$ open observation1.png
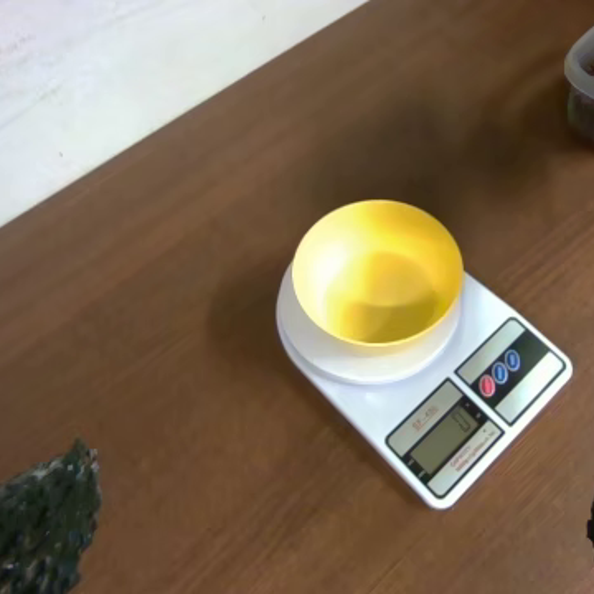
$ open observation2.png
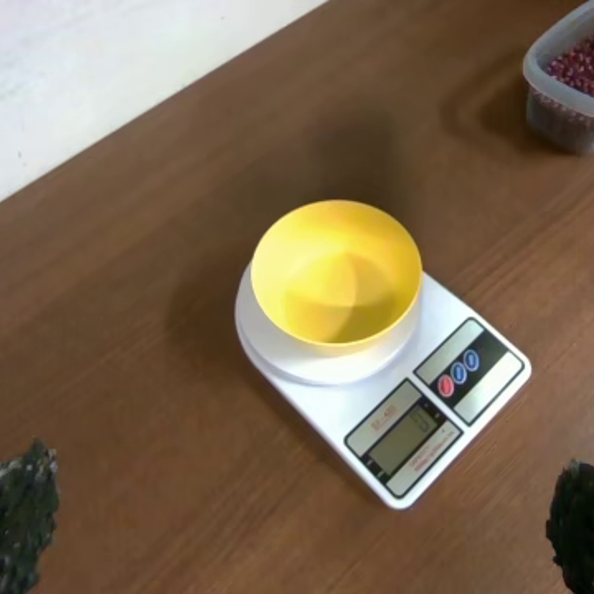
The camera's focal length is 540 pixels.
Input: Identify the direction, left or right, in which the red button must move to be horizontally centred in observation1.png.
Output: left
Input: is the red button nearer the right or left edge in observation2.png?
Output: right
